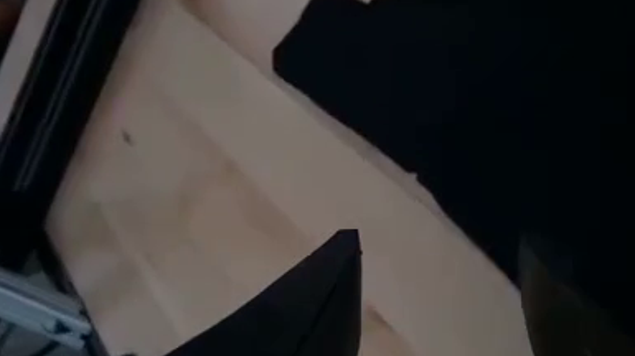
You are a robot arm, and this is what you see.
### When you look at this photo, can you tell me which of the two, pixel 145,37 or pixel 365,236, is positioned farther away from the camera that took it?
Pixel 145,37

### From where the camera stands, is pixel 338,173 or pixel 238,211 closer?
Pixel 338,173

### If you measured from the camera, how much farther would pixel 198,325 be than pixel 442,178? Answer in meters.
0.090m

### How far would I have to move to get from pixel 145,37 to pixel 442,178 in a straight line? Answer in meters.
0.244m

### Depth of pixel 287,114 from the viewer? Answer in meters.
0.260m

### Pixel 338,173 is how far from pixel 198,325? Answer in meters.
0.117m

